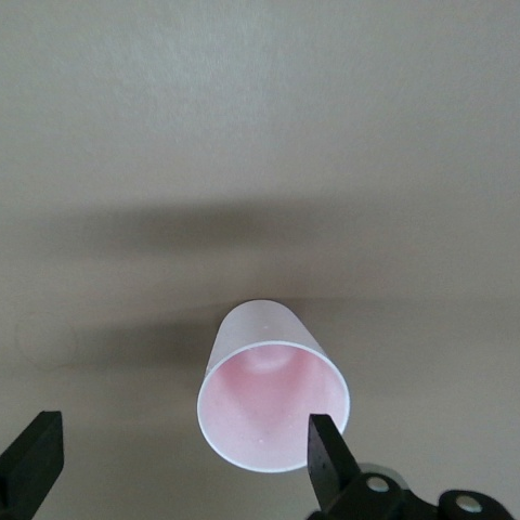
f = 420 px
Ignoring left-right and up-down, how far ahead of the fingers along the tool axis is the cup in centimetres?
12.3
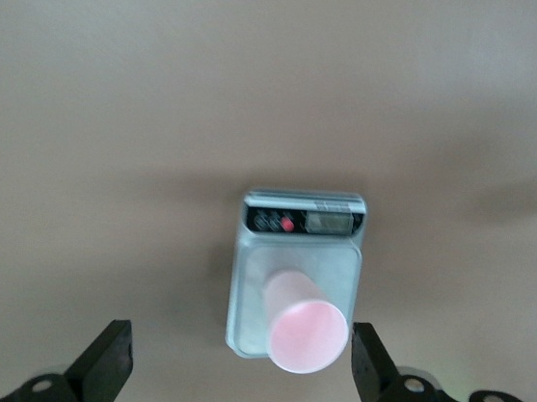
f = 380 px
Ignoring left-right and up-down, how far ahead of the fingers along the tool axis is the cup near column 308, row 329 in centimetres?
16.8
